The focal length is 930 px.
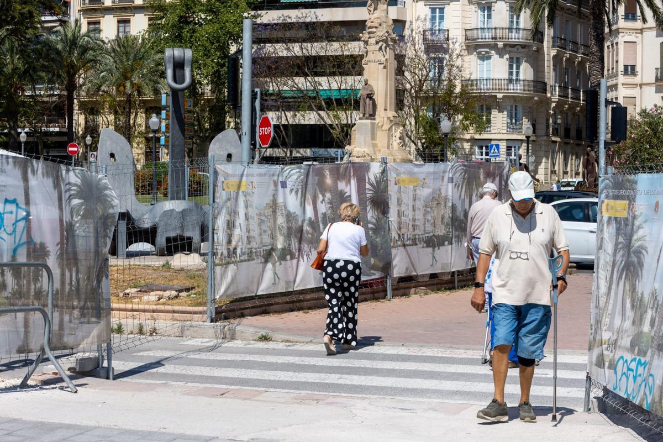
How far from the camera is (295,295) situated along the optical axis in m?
14.4

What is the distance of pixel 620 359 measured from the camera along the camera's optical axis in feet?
22.2

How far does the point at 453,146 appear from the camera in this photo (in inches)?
2542

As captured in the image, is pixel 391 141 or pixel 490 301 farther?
pixel 391 141

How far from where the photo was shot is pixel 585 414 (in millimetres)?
7379

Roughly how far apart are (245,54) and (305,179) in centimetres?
522

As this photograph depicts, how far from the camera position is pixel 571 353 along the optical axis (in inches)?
423

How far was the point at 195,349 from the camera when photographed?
451 inches

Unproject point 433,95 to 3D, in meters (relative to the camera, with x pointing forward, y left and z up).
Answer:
(55.94, -6.12, 7.52)

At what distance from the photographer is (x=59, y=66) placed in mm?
61062

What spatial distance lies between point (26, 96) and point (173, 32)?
11547 millimetres

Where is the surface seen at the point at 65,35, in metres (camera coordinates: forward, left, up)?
(60.59, 17.31, 12.10)

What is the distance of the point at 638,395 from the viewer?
20.8 feet

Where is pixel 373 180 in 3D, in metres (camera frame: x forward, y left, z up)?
(15.72, -0.71, 0.68)

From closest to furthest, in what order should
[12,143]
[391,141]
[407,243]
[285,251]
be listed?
[285,251] < [407,243] < [391,141] < [12,143]

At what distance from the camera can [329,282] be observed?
10.9 metres

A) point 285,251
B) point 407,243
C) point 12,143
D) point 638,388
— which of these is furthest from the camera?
point 12,143

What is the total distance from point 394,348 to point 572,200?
35.5 feet

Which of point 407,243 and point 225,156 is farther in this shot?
point 225,156

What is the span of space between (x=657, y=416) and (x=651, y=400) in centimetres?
36

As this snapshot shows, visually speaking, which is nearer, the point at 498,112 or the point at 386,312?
the point at 386,312

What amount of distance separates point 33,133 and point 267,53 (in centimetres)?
2032

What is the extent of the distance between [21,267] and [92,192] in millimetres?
985
